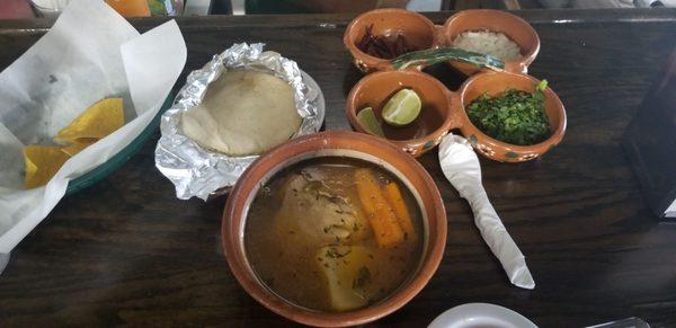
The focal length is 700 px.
viewer distance to the tortilla at (243,114): 73.7 centimetres
the tortilla at (243,114) - width: 12.1 centimetres
real-world larger the white paper napkin at (482,207)/the terracotta pottery at (450,112): The terracotta pottery
